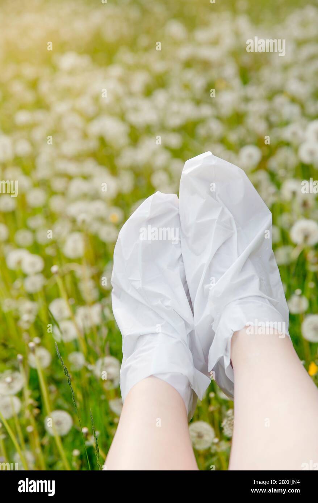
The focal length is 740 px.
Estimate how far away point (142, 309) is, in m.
1.167
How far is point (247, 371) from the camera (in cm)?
102.1
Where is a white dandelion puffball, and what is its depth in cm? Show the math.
Pixel: (201, 435)
Edge pixels: (198, 421), (204, 449)
Span in pixels = √((204 - 198)² + (449 - 421)²) = 29 px
Real span ≈ 4.5 cm
Depth = focal length × real span / span in pixels = 740 × 4.5 / 29 = 114.8 cm
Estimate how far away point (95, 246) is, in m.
1.566
